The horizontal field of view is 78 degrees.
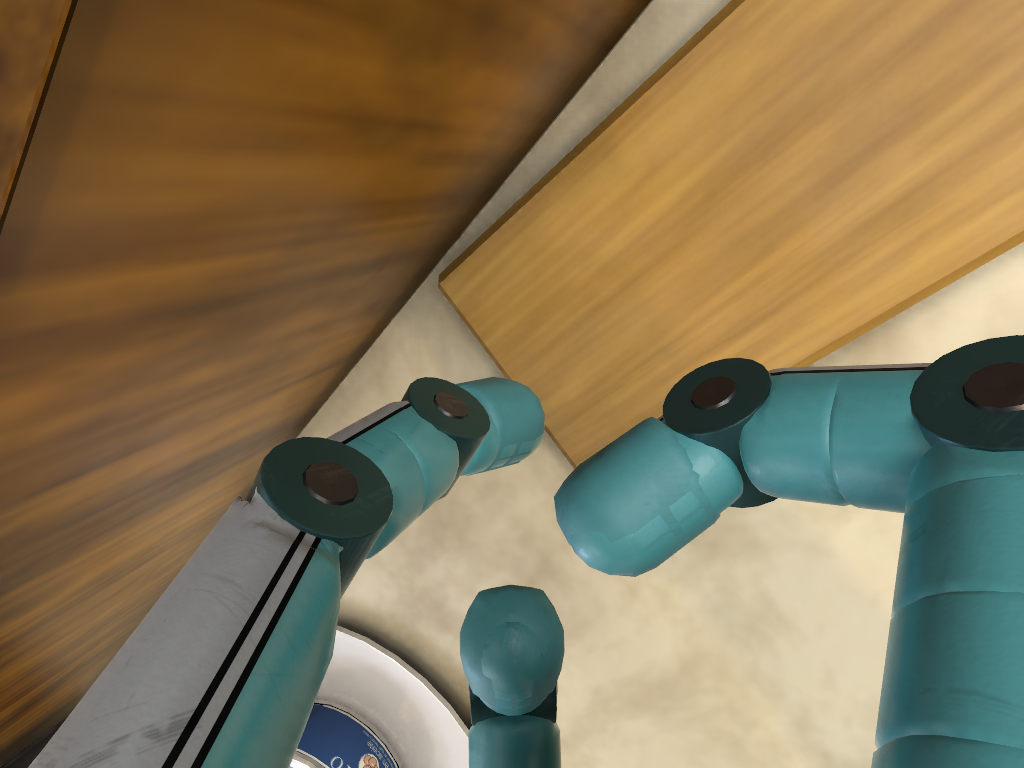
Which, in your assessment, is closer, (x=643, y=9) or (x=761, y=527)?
(x=643, y=9)

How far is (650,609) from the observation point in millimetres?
359

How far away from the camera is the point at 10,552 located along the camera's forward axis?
25.3 cm

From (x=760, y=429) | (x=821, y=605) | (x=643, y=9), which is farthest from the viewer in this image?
(x=821, y=605)

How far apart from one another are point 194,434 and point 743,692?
0.317m

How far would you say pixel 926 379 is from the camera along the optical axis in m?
0.076

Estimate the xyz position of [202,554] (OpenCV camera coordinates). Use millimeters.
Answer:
(-35, 19, 72)

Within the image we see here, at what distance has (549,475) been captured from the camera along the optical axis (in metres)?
0.359

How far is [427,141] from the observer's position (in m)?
0.234

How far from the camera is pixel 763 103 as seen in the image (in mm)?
251

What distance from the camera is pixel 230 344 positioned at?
0.249 metres

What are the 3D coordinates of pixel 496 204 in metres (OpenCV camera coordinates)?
(-0.008, -0.091, 0.323)

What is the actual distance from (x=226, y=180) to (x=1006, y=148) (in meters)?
0.259

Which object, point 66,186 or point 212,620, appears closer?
point 212,620

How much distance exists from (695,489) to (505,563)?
0.314 metres

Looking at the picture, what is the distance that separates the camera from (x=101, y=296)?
0.167 meters

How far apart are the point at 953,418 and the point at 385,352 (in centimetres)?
33.2

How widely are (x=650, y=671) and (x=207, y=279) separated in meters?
0.317

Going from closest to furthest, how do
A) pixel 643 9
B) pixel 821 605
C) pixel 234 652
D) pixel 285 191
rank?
1. pixel 234 652
2. pixel 285 191
3. pixel 643 9
4. pixel 821 605

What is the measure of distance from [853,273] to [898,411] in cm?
20.8

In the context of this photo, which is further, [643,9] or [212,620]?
[643,9]

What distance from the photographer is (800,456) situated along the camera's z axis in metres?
0.083

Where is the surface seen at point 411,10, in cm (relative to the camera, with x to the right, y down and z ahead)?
(-2.6, -9.8, 16.7)
